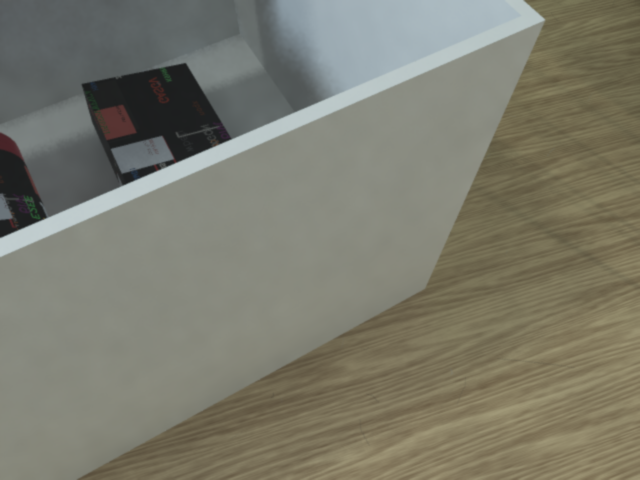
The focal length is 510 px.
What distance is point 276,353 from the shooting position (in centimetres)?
29.9

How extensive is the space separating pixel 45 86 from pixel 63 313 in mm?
336

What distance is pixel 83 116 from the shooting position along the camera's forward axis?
1.401ft

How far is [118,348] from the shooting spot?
192 mm

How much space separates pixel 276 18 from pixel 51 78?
0.644 ft

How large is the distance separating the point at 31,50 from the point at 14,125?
0.069 m

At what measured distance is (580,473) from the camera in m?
0.298

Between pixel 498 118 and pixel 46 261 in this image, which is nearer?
pixel 46 261

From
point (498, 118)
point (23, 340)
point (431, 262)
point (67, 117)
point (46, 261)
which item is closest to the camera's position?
point (46, 261)

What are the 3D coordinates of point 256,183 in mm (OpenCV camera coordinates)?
(-19, -17, 152)

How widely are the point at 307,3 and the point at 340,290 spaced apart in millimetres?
174

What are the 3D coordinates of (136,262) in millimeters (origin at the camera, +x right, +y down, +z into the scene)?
(-55, 7, 153)

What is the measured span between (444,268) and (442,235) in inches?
3.43

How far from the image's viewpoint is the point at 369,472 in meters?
0.300

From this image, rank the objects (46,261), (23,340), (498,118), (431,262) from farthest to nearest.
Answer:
1. (431,262)
2. (498,118)
3. (23,340)
4. (46,261)

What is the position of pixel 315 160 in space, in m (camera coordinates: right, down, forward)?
(-0.001, -0.025, 0.158)

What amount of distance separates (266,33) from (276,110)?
0.199 ft

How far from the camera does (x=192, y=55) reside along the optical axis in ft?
1.508

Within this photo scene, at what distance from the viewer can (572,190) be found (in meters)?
0.391

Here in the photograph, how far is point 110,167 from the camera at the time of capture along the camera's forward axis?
40.2 cm

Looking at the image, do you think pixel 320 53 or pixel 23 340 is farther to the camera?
pixel 320 53

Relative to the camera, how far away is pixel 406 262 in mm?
286

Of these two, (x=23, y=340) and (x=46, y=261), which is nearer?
(x=46, y=261)
